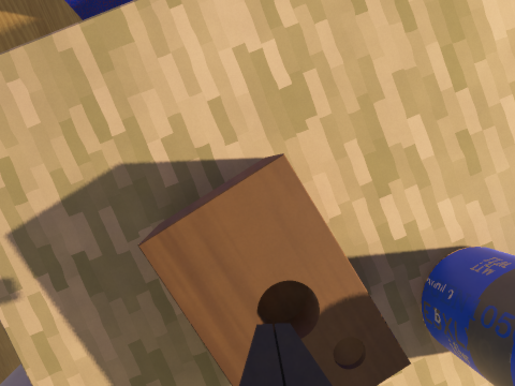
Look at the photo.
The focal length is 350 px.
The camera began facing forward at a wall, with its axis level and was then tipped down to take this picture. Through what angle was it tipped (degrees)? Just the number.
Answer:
82
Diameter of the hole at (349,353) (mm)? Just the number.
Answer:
15
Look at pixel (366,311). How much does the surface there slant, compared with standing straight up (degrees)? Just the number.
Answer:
90
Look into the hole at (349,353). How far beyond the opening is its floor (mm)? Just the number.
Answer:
3
